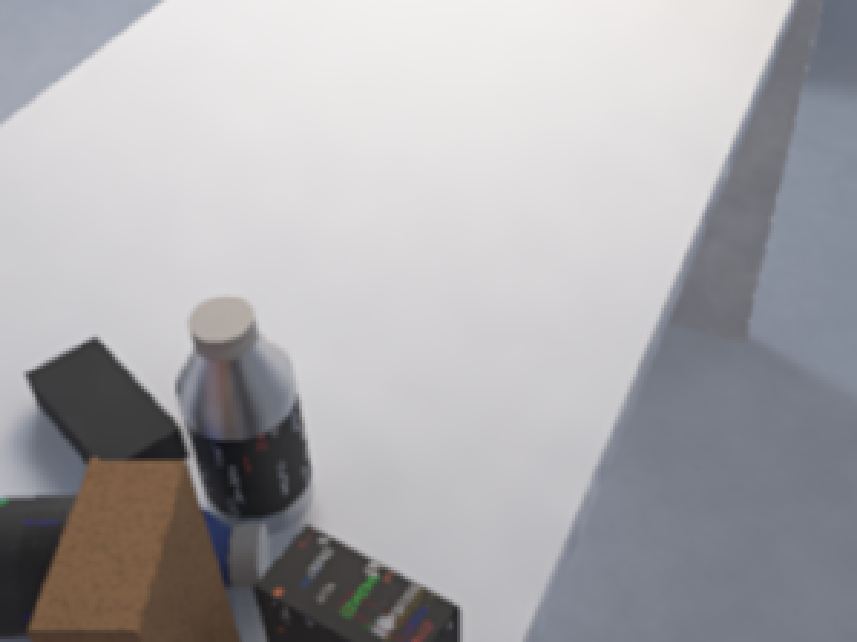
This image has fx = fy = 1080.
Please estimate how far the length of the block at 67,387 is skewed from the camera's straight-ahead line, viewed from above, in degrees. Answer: 38
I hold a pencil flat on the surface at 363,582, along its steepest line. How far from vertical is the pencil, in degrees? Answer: 90
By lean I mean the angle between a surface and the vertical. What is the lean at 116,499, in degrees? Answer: 90
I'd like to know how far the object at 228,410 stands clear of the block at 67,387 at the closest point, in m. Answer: 0.022
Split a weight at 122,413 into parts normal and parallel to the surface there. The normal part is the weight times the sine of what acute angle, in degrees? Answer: 90
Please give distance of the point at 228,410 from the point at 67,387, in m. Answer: 0.155
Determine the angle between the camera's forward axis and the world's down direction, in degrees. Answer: 46
